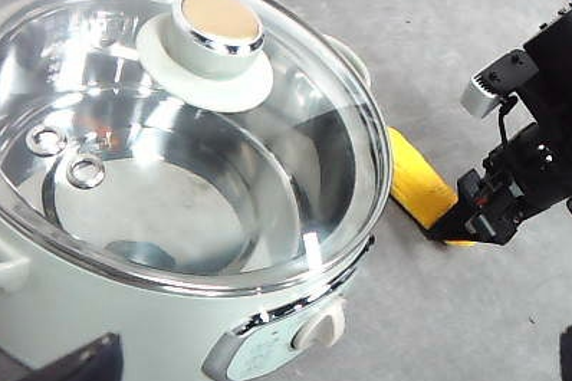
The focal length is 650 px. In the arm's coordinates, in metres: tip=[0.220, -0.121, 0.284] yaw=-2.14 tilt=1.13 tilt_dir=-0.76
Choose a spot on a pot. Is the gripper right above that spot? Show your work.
Pot: pixel (46, 305)
Going straight down, the gripper lands: below the picture
Gap right in the picture ≈ -0.077 m
Gap up in the picture ≈ 0.102 m
Picture right, in the arm's axes = (cos(yaw), sin(yaw)) = (cos(-2.14), sin(-2.14)) = (-0.539, -0.842)
Picture up, in the arm's axes = (-sin(yaw), cos(yaw)) = (0.842, -0.539)
Move = gap right × picture right + gap up × picture up = -0.077 × (-0.539, -0.842) + 0.102 × (0.842, -0.539) = (0.127, 0.010) m
Goal = tip + move = (0.220, -0.121) + (0.127, 0.010) = (0.347, -0.111) m
Length of the move = √(0.127² + 0.010²) = 0.127 m
Lined up (within 0.02 m)? 0.127 ≥ 0.02, so no
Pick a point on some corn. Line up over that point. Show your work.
Corn: pixel (414, 177)
Going straight down, the gripper lands: below the picture
Gap right in the picture ≈ 0.157 m
Gap up in the picture ≈ 0.330 m
Picture right, in the arm's axes = (cos(yaw), sin(yaw)) = (cos(-2.14), sin(-2.14)) = (-0.539, -0.842)
Picture up, in the arm's axes = (-sin(yaw), cos(yaw)) = (0.842, -0.539)
Move = gap right × picture right + gap up × picture up = 0.157 × (-0.539, -0.842) + 0.330 × (0.842, -0.539) = (0.193, -0.310) m
Goal = tip + move = (0.220, -0.121) + (0.193, -0.310) = (0.413, -0.431) m
Length of the move = √(0.193² + (-0.310)²) = 0.365 m
Already lined up (within 0.02 m)? 0.365 ≥ 0.02, so no
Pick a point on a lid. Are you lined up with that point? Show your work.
Lid: pixel (161, 117)
Going straight down, the gripper lands: below the picture
Gap right in the picture ≈ -0.054 m
Gap up in the picture ≈ 0.286 m
Picture right, in the arm's axes = (cos(yaw), sin(yaw)) = (cos(-2.14), sin(-2.14)) = (-0.539, -0.842)
Picture up, in the arm's axes = (-sin(yaw), cos(yaw)) = (0.842, -0.539)
Move = gap right × picture right + gap up × picture up = -0.054 × (-0.539, -0.842) + 0.286 × (0.842, -0.539) = (0.270, -0.109) m
Goal = tip + move = (0.220, -0.121) + (0.270, -0.109) = (0.490, -0.230) m
Length of the move = √(0.270² + (-0.109)²) = 0.291 m
Lined up (within 0.02 m)? 0.291 ≥ 0.02, so no
